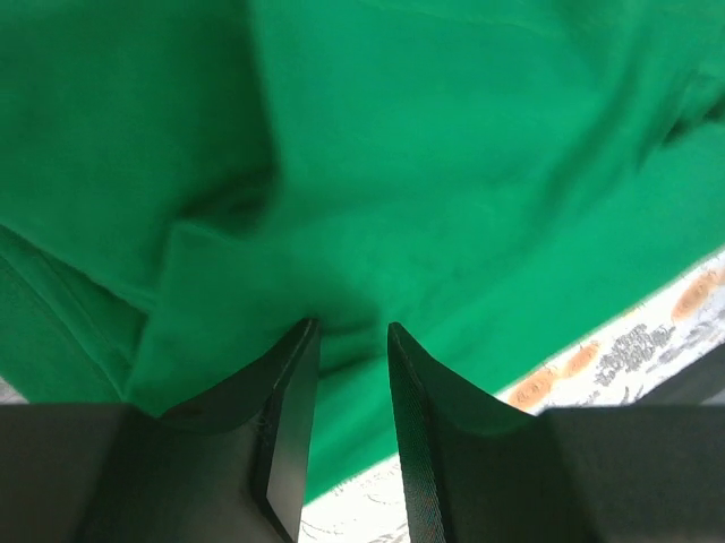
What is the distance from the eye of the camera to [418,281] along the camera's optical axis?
0.150m

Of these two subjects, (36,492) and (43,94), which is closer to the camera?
(36,492)

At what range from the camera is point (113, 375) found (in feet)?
0.396

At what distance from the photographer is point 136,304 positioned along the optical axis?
111 mm

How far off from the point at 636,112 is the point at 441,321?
0.103m

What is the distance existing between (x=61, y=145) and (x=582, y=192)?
6.55 inches

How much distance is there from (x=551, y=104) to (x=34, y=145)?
0.450ft

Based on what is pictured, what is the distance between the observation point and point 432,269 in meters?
0.151

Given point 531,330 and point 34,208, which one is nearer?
point 34,208

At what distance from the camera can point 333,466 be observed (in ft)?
0.624

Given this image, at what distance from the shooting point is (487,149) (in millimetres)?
135

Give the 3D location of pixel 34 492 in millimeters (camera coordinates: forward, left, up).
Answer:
(30, 22, -15)

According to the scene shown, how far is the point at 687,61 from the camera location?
156 mm

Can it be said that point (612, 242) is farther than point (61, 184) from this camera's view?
Yes

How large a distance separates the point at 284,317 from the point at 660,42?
6.04 inches

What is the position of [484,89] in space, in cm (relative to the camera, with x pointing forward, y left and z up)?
(12.3, -3.7, 5.2)

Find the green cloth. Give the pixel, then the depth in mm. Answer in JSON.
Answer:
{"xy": [453, 170], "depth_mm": 133}

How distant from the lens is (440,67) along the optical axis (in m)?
0.113
